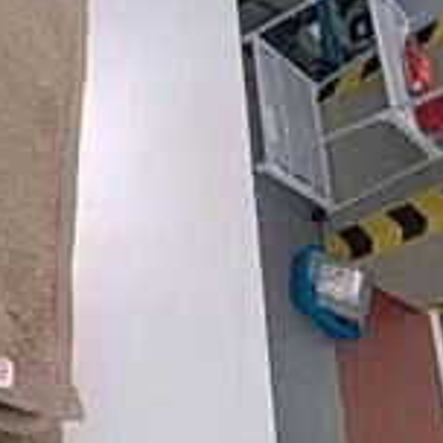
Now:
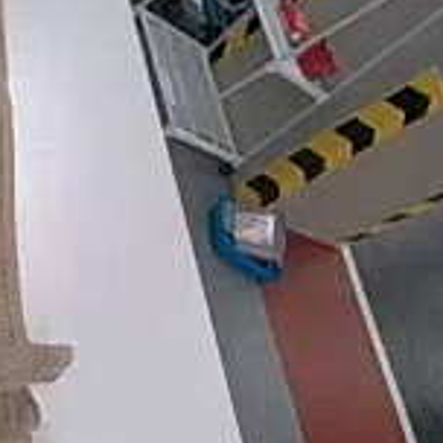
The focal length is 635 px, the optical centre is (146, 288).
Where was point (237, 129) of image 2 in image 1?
[337, 175]
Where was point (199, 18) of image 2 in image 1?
[314, 52]
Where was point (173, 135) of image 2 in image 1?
[267, 172]
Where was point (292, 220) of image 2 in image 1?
[382, 278]
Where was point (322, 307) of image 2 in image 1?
[399, 374]
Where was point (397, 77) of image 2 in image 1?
out of view
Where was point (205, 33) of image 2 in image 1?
[318, 67]
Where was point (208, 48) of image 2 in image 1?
[319, 83]
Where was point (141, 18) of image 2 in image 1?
[252, 45]
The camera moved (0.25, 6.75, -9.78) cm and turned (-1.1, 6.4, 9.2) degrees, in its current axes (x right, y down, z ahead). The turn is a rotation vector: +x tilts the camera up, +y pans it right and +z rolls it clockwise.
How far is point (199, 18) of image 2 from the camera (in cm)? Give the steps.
Same point in image 1: (314, 52)
Lens distortion: small
Without the rotation = (314, 52) rotated by (1.1, -6.4, -9.2) degrees = (201, 25)
Shift in y = 25 − 18 = 7 px, too small to triangulate
Estimated depth ≈ 273.2 cm
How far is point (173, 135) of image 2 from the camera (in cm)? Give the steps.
Same point in image 1: (267, 172)
Lens distortion: small
Without the rotation = (267, 172) rotated by (1.1, -6.4, -9.2) degrees = (175, 149)
Shift in y = 149 − 135 = 14 px
Pixels from centre = 149 − 288 = -139 px
Depth = (focal length × move down − pixels from centre × move ahead) / shift = (635 × 6.75 − (-139) × (-9.78)) / 14 = (4286.25 − 1359.42) / 14 = 2926.83 / 14 = 209.1 cm
